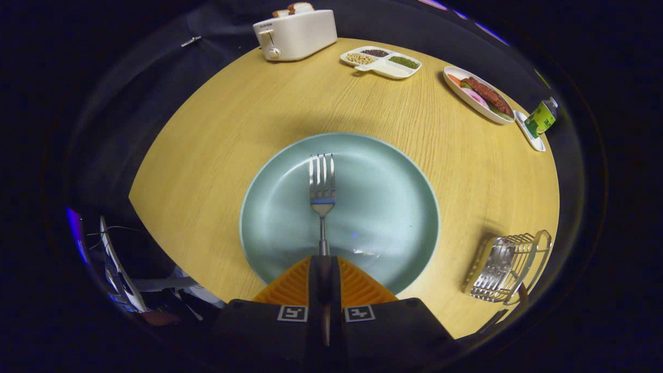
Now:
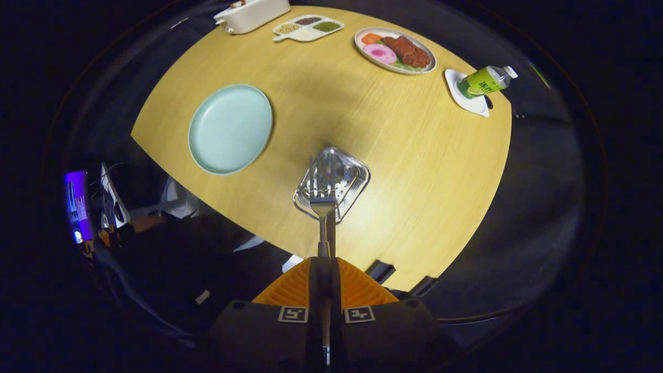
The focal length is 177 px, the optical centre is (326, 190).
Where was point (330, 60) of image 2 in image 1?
[441, 105]
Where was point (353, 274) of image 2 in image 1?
on the gripper
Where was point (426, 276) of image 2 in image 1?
out of view
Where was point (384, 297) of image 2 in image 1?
on the gripper
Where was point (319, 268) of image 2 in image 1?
on the gripper
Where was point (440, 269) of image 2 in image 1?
out of view
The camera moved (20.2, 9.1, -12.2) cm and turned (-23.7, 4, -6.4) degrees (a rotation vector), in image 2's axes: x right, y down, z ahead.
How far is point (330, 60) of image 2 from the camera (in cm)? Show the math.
In image 1: (441, 105)
Lens distortion: too large to triangulate
Estimated depth ≈ 27.9 cm
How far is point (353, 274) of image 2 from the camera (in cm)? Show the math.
In image 1: it moves with the camera, so can't triangulate
Estimated depth ≈ 11.0 cm
